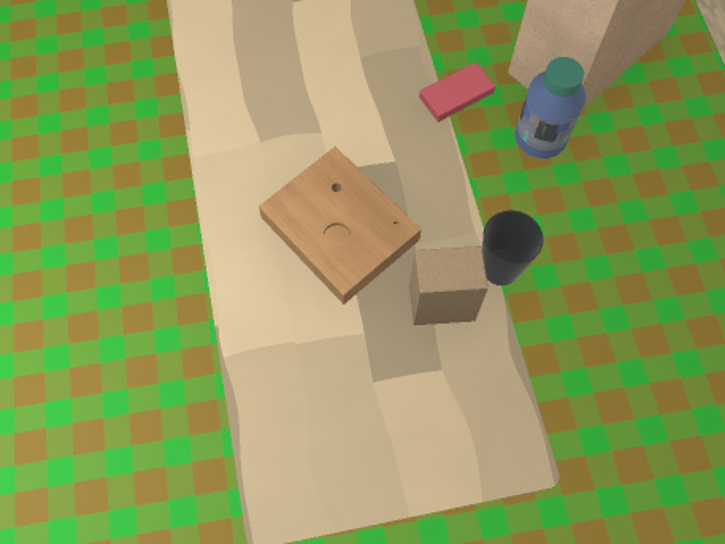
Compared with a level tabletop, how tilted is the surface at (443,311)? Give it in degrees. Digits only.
90

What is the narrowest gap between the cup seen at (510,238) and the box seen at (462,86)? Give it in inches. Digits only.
5.2

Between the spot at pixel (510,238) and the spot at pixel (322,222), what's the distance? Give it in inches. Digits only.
6.1

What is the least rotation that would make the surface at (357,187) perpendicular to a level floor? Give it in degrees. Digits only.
90

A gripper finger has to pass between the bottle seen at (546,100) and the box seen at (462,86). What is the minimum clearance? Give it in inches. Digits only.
1.4

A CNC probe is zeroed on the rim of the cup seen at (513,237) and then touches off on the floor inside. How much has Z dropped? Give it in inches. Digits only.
2.3

